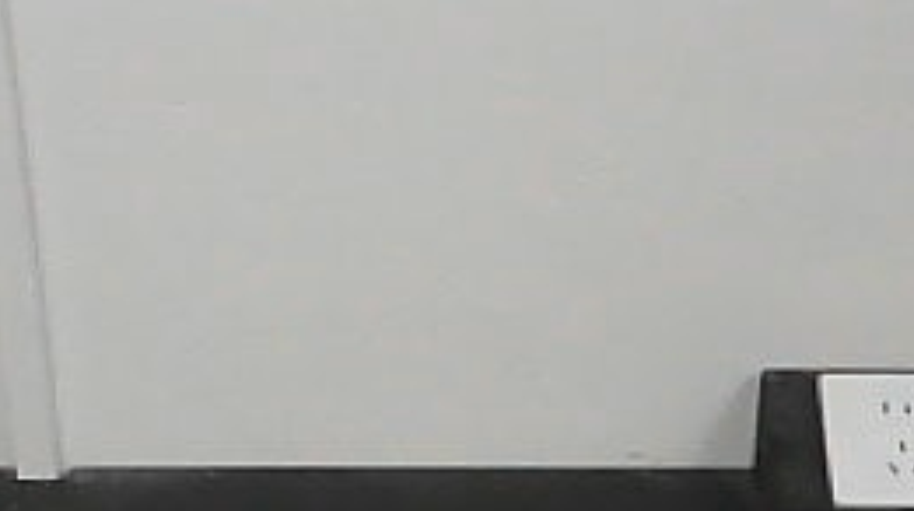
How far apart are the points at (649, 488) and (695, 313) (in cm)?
11.3
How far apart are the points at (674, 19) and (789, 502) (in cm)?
27.6
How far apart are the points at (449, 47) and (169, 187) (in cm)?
17.9
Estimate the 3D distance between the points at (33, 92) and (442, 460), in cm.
32.1
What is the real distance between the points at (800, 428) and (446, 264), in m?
0.225
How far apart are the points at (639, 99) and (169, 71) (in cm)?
25.9
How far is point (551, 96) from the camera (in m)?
0.956
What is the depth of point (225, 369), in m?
1.031
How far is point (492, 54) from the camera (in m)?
0.948
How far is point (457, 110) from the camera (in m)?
0.960
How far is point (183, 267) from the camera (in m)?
1.000
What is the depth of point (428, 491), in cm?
103.5
